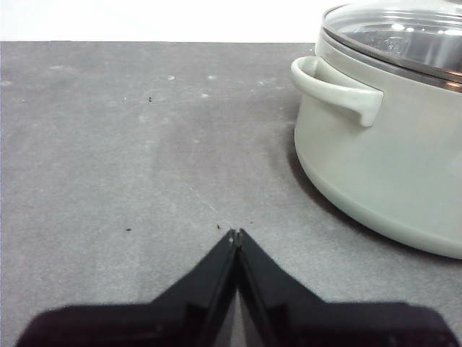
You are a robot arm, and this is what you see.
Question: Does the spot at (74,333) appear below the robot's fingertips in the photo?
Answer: Yes.

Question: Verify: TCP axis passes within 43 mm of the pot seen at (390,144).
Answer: no

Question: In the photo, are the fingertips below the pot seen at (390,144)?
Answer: Yes.

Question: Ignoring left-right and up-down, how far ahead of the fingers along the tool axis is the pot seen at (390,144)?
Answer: 8.9 cm more.

